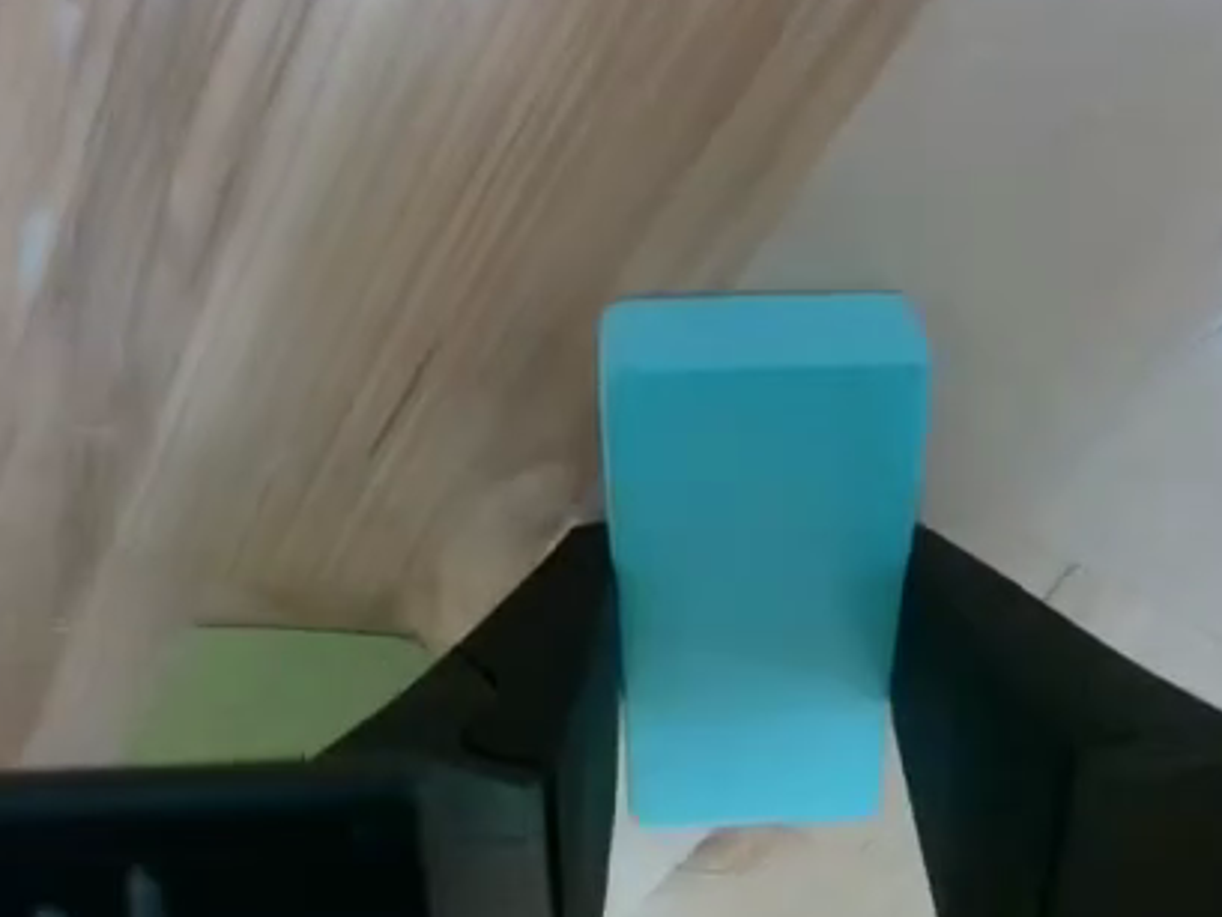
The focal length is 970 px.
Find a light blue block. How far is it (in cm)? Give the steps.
Position in the image: (763, 386)
Opposite edges: (616, 558), (903, 558)
Span in the image = 903 - 616 = 287 px
True span ~ 2.7 cm
Distance = focal length * true span / span in the image = 970 * 2.7 / 287 = 9.1 cm
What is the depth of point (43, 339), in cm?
9.5
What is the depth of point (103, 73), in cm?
8.2
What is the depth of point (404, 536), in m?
0.107
